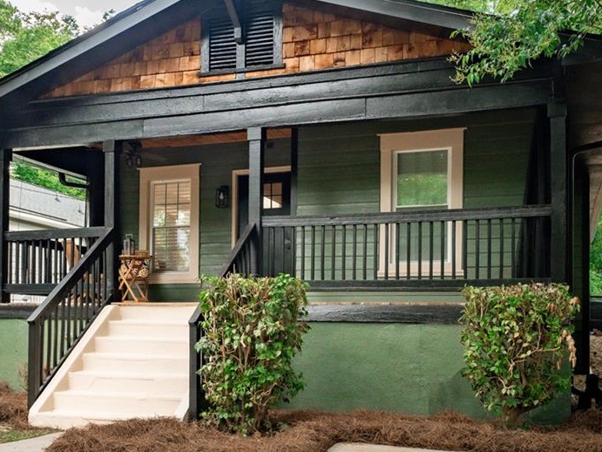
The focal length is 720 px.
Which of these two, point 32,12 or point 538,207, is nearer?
point 538,207

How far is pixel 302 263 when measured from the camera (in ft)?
26.1

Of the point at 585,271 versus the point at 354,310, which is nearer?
the point at 354,310

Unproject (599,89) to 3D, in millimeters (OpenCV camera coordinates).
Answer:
(3293, -1504, 7907)

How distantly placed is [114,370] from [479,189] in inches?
194

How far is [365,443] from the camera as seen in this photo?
6.25m

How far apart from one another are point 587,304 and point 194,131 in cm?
707

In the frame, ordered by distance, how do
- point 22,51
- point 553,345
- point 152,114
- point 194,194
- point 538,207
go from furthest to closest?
point 22,51 → point 194,194 → point 152,114 → point 538,207 → point 553,345

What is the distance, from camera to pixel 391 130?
953cm

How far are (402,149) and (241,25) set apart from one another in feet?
8.58

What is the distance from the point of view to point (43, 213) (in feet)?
66.2

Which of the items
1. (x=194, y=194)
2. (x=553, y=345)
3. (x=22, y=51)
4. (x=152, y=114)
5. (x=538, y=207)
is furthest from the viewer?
(x=22, y=51)

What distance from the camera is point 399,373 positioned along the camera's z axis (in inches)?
293

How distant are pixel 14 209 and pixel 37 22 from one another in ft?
45.5

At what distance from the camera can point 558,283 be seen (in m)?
7.01

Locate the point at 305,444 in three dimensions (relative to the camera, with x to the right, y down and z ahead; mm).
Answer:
(34, 1703, 5637)

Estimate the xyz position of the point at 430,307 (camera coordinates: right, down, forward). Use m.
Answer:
(1.33, 0.84, 7.41)

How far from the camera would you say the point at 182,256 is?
11024 mm

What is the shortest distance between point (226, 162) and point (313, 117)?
2824mm

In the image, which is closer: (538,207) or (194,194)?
(538,207)

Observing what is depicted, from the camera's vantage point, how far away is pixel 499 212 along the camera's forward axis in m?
7.51

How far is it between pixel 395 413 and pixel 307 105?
358cm

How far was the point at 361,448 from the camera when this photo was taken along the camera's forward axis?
6.06m
